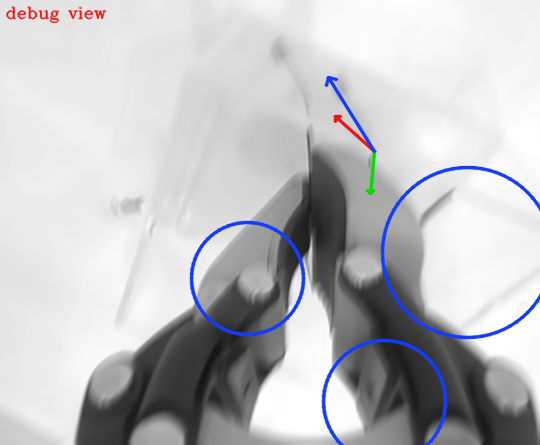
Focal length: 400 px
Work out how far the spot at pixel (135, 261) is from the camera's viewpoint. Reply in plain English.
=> Roughly 17.8cm.
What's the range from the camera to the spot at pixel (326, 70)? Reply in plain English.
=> Maybe 10.7cm.
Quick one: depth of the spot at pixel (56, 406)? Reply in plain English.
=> Roughly 28.9cm from the viewpoint.
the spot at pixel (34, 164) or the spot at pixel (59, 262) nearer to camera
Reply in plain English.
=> It's the spot at pixel (34, 164).
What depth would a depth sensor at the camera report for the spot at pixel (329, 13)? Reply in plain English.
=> 9.7cm.
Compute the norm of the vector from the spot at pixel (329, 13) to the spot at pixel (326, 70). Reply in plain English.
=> About 1.6cm apart.
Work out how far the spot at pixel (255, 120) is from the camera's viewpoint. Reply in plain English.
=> The spot at pixel (255, 120) sits about 12.2cm away.
